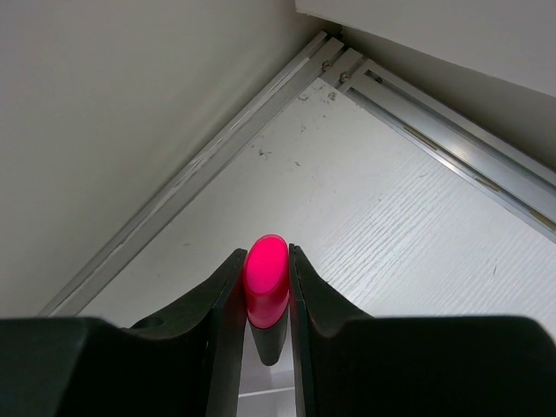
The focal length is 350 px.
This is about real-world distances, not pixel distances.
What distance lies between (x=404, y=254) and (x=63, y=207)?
337 mm

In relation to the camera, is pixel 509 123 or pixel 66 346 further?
pixel 509 123

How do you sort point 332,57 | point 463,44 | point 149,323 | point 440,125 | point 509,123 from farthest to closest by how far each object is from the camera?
point 332,57
point 440,125
point 509,123
point 463,44
point 149,323

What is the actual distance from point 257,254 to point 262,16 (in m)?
0.309

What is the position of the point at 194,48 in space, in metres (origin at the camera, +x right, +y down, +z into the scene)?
(-0.079, -0.152, 0.330)

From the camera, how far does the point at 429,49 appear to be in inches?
11.46

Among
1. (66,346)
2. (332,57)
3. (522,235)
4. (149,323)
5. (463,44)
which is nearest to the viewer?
(66,346)

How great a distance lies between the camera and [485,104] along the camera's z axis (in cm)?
33.8

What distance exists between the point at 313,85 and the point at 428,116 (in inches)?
5.29

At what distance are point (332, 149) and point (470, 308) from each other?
0.655 feet

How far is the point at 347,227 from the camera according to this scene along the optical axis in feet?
1.126

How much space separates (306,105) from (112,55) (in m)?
0.206

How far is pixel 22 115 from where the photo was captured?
264 millimetres

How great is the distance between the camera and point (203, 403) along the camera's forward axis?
0.065 m

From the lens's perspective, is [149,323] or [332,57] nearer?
[149,323]

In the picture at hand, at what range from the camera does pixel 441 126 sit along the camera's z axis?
370mm

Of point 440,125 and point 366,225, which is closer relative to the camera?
point 366,225

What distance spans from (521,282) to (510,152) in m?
0.131

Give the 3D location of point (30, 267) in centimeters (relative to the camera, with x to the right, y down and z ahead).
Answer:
(-26.6, 6.3, 37.2)

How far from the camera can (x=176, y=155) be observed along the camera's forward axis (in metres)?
0.417

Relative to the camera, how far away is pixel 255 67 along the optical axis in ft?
1.336

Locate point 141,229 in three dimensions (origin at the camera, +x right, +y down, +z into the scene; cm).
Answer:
(-16.3, 2.5, 41.5)

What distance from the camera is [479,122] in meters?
0.365
